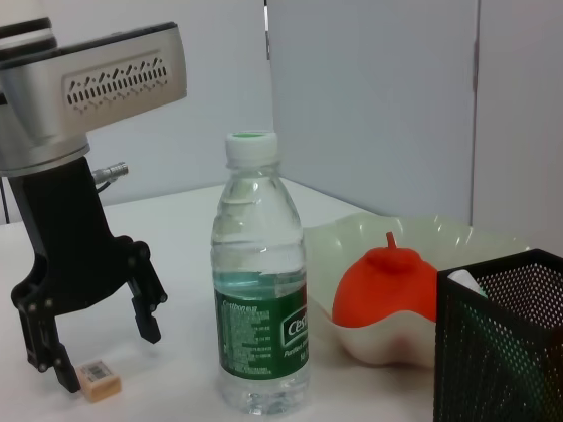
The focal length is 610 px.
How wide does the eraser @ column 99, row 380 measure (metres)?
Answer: Best guess: 0.025 metres.
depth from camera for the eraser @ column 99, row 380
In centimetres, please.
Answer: 41.5 centimetres.
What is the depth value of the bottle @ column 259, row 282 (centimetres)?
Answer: It's about 36.3 centimetres away.
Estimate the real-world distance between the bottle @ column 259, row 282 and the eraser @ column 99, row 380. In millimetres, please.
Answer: It's about 142 millimetres.
